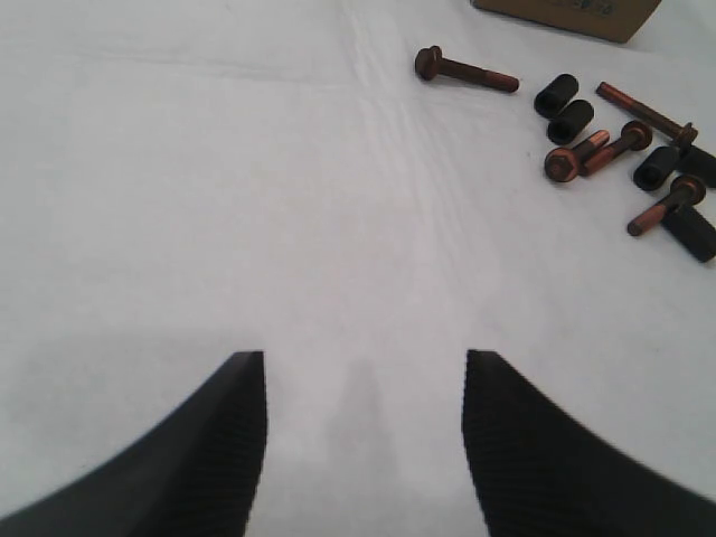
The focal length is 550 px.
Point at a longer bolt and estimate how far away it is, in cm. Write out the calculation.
Pixel: (685, 134)
Edge pixels: (601, 81), (693, 140)
Apparent size = √((693 - 601)² + (140 - 81)²) = 109 px
Actual size ≈ 7.3 cm
Distance = focal length · actual size / apparent size = 550 · 7.3 / 109 = 36.8 cm
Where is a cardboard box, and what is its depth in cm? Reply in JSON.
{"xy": [608, 19], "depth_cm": 43.9}
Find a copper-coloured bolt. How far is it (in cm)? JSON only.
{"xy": [638, 134], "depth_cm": 36.5}
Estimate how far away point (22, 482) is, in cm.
16.0
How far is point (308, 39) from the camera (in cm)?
32.5
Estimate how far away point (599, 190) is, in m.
0.335
